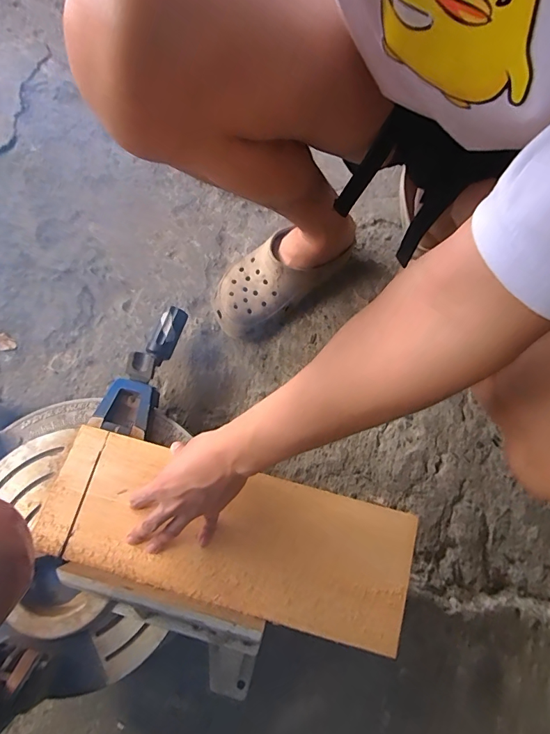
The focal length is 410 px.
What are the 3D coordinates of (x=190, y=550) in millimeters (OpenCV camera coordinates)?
(-95, 206, 458)

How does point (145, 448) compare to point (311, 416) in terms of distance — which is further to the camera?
point (145, 448)

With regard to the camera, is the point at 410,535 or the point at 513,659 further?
the point at 513,659

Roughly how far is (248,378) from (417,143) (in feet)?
1.273

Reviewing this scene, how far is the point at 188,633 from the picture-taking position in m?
0.454

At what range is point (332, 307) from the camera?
0.650 meters

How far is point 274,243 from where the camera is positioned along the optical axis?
612 mm

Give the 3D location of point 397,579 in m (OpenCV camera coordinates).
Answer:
(0.136, 0.235, 0.451)

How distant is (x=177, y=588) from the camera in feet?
1.481

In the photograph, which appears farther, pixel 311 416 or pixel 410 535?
pixel 410 535

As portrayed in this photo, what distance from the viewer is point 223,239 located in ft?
2.255

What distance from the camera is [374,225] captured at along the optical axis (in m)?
0.691

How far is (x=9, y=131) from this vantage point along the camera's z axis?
742 mm

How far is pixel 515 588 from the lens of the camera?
56.7cm

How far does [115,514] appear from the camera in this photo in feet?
1.549

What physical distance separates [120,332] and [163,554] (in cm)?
34.5

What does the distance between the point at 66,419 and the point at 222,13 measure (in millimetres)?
485

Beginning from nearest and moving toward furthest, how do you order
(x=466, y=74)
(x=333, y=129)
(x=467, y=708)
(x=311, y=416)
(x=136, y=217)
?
(x=466, y=74)
(x=311, y=416)
(x=333, y=129)
(x=467, y=708)
(x=136, y=217)

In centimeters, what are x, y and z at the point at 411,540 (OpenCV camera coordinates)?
(15.4, 19.7, 46.3)

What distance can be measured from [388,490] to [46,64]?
0.987 m

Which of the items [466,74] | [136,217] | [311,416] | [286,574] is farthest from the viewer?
[136,217]

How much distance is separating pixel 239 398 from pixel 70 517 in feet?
0.865

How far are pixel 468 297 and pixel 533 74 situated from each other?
0.370 ft
